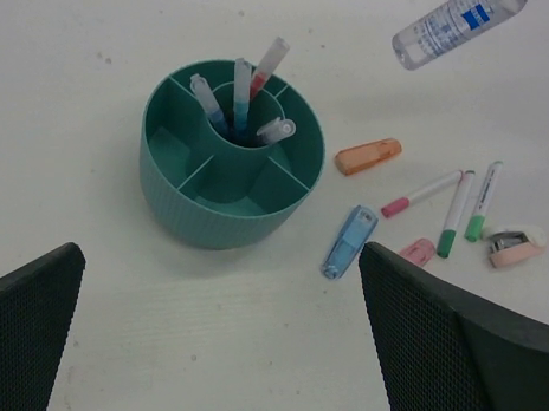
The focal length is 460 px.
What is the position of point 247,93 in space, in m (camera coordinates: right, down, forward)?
(-0.019, -0.078, 0.320)

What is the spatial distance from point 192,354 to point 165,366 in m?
0.023

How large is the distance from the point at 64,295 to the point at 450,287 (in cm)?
10.5

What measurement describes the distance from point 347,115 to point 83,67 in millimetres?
292

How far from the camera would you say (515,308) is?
0.490 meters

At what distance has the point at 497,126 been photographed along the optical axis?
23.85 inches

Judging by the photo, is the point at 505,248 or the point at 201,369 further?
the point at 505,248

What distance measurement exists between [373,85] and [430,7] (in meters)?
0.205

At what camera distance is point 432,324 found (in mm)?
99

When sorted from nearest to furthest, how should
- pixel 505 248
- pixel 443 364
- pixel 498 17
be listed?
pixel 443 364
pixel 498 17
pixel 505 248

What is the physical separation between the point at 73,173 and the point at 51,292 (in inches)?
12.26

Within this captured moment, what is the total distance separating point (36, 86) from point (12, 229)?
15.0 centimetres

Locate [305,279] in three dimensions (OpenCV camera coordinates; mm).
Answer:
(28, 68, 431)

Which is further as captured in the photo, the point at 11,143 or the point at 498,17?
the point at 11,143

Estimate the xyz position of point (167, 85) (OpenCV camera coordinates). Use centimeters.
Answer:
(-8.8, -9.9, 37.3)

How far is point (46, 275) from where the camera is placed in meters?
0.119

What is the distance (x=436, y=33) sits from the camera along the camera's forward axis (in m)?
0.362

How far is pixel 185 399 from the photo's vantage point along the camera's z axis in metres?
0.355

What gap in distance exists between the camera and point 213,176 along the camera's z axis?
371 mm

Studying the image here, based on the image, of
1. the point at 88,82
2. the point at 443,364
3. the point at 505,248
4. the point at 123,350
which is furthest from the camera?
the point at 505,248

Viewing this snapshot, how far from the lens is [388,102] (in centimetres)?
56.7

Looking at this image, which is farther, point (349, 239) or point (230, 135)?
point (349, 239)

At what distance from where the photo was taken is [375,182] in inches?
19.93
